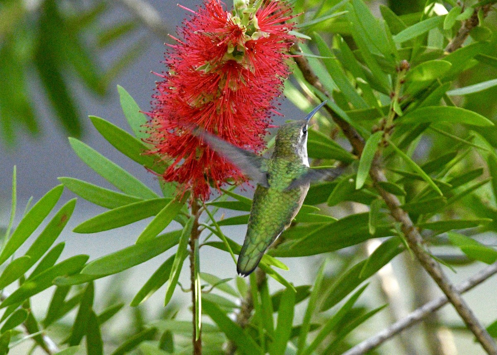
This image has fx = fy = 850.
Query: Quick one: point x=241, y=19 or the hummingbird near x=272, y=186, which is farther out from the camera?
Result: The hummingbird near x=272, y=186
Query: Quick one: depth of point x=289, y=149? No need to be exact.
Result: About 43 cm
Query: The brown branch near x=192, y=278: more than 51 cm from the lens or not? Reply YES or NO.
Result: NO
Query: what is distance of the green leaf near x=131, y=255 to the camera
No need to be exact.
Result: About 36 cm
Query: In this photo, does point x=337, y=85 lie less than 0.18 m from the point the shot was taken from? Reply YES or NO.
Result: NO
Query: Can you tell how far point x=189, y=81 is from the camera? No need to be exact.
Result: About 37 cm
